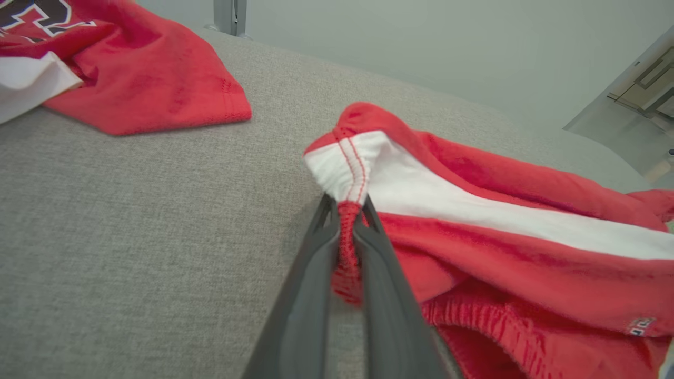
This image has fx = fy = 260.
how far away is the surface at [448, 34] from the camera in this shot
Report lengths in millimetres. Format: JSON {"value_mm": 554}
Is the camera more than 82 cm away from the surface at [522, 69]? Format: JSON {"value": false}
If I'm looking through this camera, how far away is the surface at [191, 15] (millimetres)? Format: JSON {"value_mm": 502}
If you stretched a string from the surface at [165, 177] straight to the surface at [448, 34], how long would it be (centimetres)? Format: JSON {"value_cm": 62.3}
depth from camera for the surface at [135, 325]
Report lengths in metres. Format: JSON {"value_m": 0.095}
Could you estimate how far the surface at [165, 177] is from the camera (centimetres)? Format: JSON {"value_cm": 13.5}
